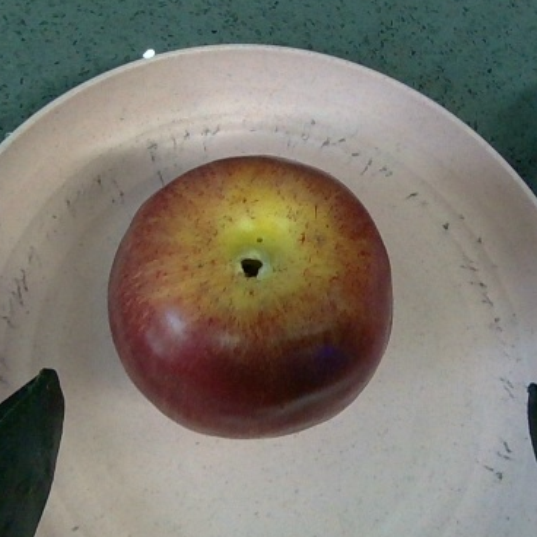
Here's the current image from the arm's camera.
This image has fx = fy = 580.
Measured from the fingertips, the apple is 0.033 meters away.
